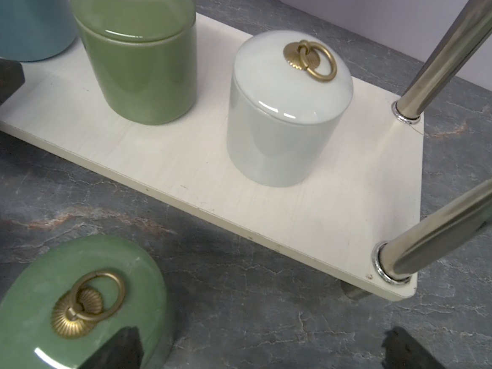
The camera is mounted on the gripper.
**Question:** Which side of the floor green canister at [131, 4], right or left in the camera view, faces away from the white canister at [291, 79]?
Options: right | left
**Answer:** left

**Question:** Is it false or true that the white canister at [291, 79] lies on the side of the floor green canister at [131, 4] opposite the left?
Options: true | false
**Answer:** true

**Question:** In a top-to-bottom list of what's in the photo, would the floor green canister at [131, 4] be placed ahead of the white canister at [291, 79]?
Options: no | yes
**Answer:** yes

